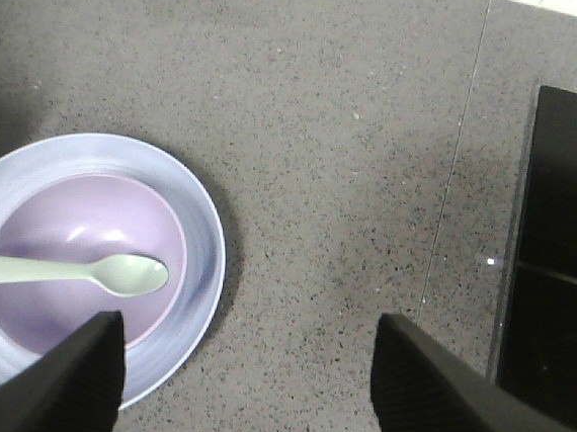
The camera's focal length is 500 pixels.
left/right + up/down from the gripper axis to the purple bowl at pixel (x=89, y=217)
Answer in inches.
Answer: left by 4.8 inches, down by 2.4 inches
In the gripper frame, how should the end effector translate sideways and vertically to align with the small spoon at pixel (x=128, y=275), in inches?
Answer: left by 3.5 inches, down by 3.8 inches
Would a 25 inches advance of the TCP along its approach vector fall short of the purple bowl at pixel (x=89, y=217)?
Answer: no
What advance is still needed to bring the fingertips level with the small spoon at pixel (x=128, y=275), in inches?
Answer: 8.9 inches
